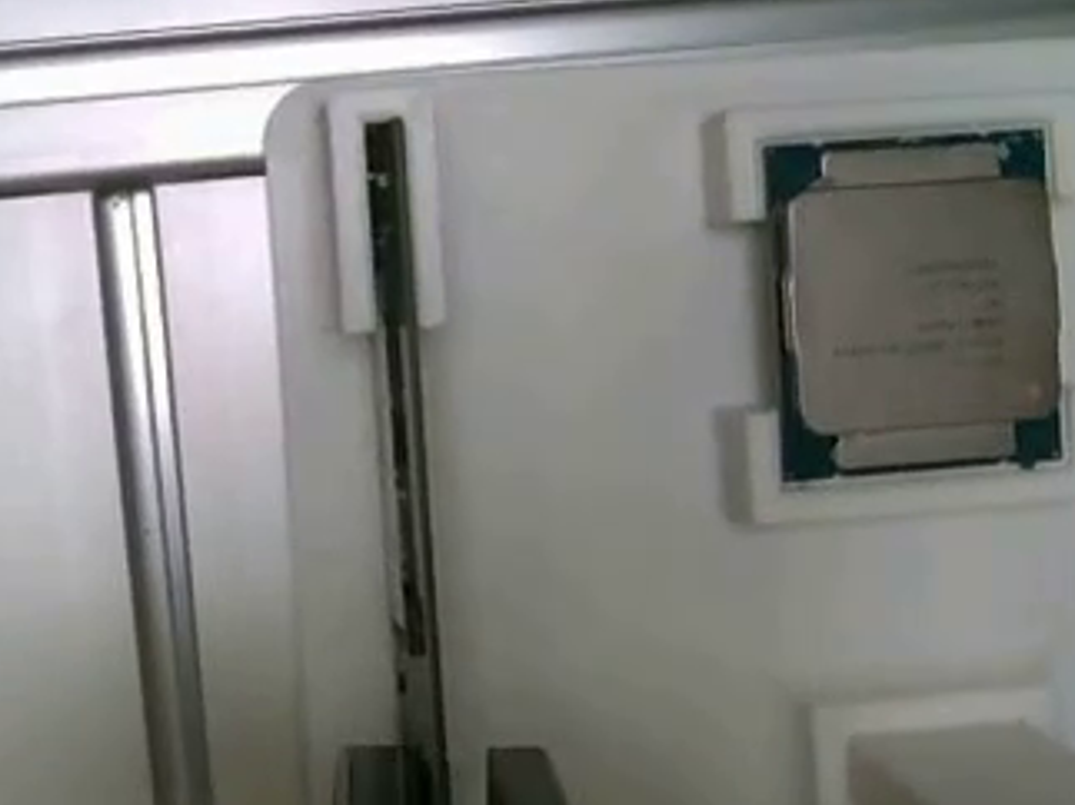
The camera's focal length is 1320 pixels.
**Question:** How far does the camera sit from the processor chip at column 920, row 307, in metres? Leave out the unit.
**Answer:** 0.200

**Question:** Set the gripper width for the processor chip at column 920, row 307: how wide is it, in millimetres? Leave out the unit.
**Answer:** 43

